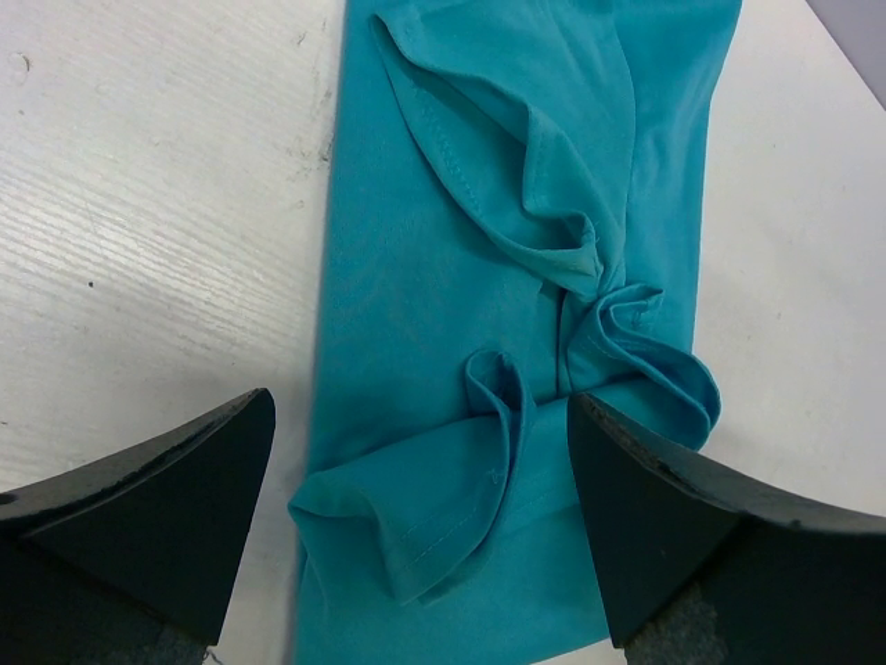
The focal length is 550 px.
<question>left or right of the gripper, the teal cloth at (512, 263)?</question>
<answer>To reach the teal cloth at (512, 263), the hand has to go right.</answer>
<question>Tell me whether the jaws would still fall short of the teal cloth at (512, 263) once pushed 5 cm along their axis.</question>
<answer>yes</answer>
